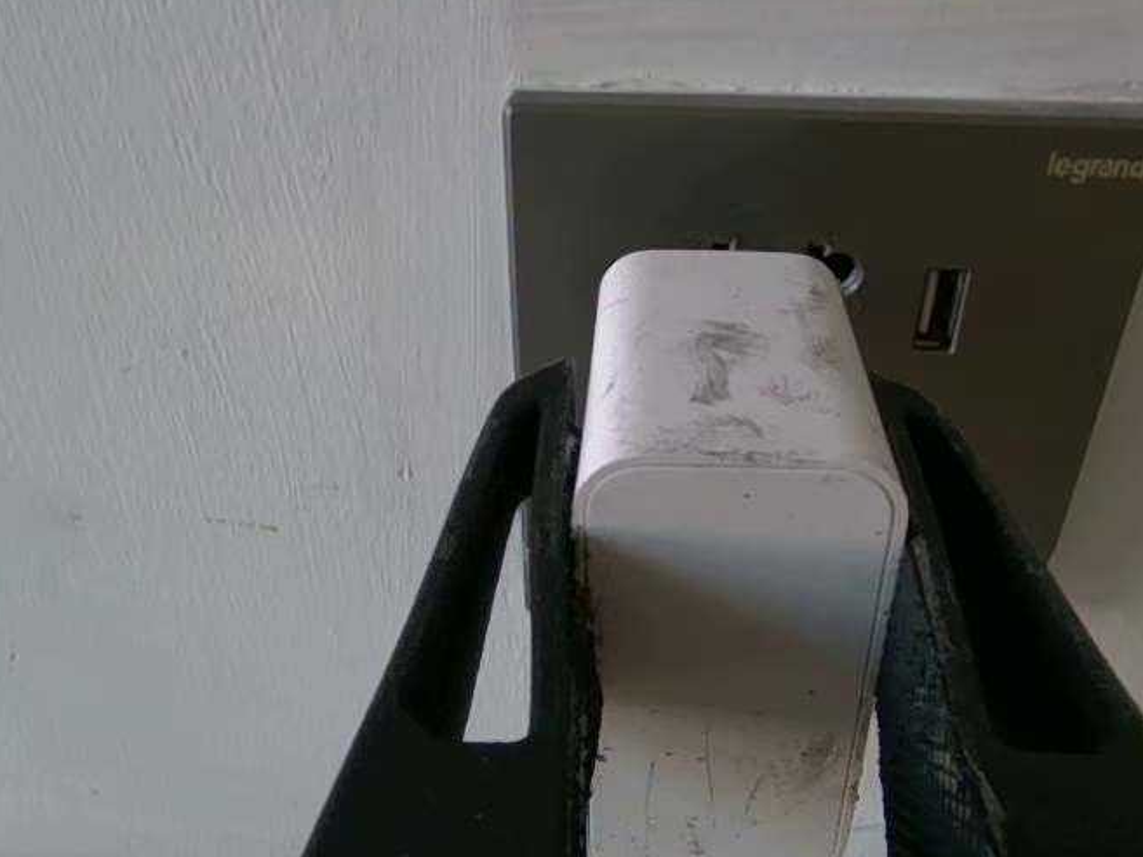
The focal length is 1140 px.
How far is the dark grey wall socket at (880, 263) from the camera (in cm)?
16.1
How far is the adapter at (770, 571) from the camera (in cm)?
9.8
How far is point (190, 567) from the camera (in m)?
0.205
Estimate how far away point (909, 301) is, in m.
0.160
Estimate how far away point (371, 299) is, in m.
0.173
